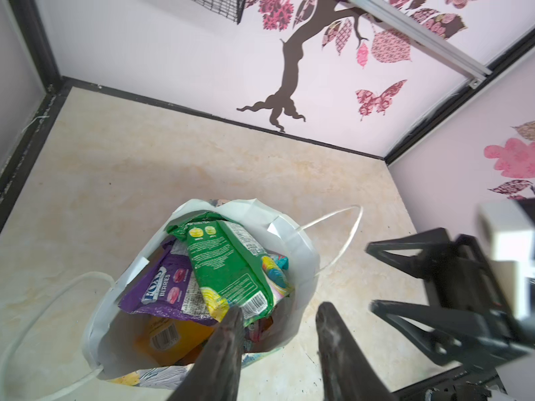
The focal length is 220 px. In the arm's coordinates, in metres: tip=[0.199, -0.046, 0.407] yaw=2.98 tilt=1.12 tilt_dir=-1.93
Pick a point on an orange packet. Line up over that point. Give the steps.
Orange packet: pixel (176, 335)
Spot straight below the gripper: (190, 351)
Gap right in the image: about -0.032 m
Gap up in the image: about 0.012 m
Image right, in the arm's axes = (cos(yaw), sin(yaw)) = (cos(2.98), sin(2.98)) = (-0.987, 0.161)
Image up, in the arm's axes = (-sin(yaw), cos(yaw)) = (-0.161, -0.987)
Move = gap right * image right + gap up * image up = -0.032 * (-0.987, 0.161) + 0.012 * (-0.161, -0.987) = (0.030, -0.017) m
Goal = tip + move = (0.199, -0.046) + (0.030, -0.017) = (0.229, -0.063) m
Length of the move = sqrt(0.030^2 + (-0.017)^2) = 0.034 m
Lined up already (within 0.02 m)? 0.034 >= 0.02, so no
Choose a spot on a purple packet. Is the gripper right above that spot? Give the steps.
Purple packet: pixel (163, 295)
Spot straight below the gripper: (190, 351)
Gap right in the image: about -0.055 m
Gap up in the image: about 0.042 m
Image right, in the arm's axes = (cos(yaw), sin(yaw)) = (cos(2.98), sin(2.98)) = (-0.987, 0.161)
Image up, in the arm's axes = (-sin(yaw), cos(yaw)) = (-0.161, -0.987)
Move = gap right * image right + gap up * image up = -0.055 * (-0.987, 0.161) + 0.042 * (-0.161, -0.987) = (0.048, -0.050) m
Goal = tip + move = (0.199, -0.046) + (0.048, -0.050) = (0.247, -0.096) m
Length of the move = sqrt(0.048^2 + (-0.050)^2) = 0.069 m
Lined up (within 0.02 m)? 0.069 >= 0.02, so no
